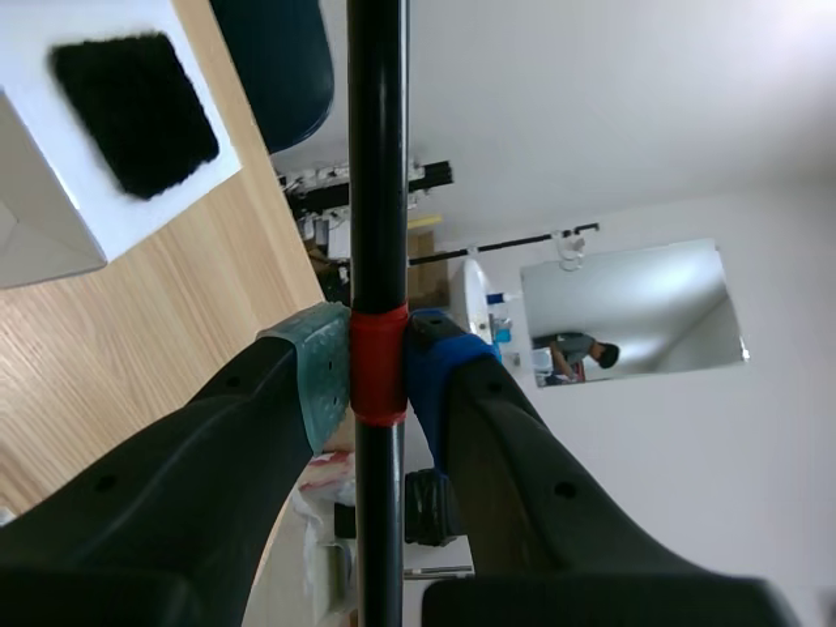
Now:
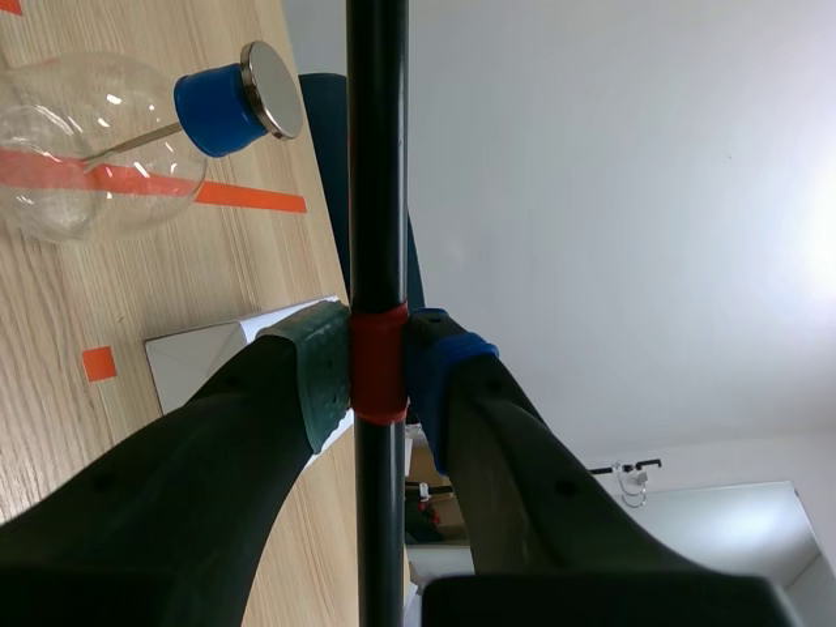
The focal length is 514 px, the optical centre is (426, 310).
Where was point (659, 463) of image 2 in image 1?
[596, 227]
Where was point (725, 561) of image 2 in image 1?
[645, 311]
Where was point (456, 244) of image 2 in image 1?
out of view
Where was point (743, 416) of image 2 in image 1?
[680, 177]
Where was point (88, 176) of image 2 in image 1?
out of view
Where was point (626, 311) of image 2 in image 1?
[574, 63]
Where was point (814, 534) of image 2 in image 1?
[725, 282]
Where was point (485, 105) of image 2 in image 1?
out of view
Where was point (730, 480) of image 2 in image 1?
[659, 240]
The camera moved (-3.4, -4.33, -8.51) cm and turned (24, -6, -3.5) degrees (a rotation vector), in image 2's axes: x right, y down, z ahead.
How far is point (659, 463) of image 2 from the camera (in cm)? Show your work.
Same point in image 1: (596, 227)
Lens distortion: small
Without the rotation = (596, 227) rotated by (-24, 6, 3.5) degrees = (662, 461)
Shift in x = 662 - 659 = 3 px, too small to triangulate
Estimated depth ~ 174.3 cm
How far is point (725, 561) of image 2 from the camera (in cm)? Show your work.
Same point in image 1: (645, 311)
Lens distortion: small
Without the rotation = (645, 311) rotated by (-24, 6, 3.5) degrees = (732, 565)
Shift in x = 732 - 725 = 7 px, too small to triangulate
Estimated depth ~ 223.7 cm
